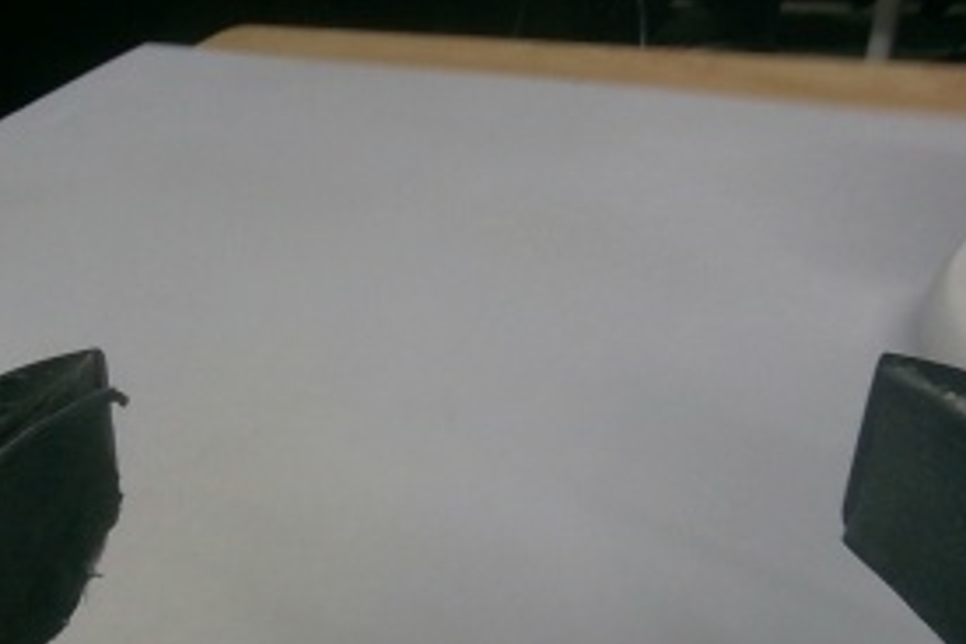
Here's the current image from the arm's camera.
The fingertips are 0.102 meters off the work surface.
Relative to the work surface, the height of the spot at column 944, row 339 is 0.021 meters.
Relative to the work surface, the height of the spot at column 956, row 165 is 0.000 meters.
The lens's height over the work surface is 0.180 meters.
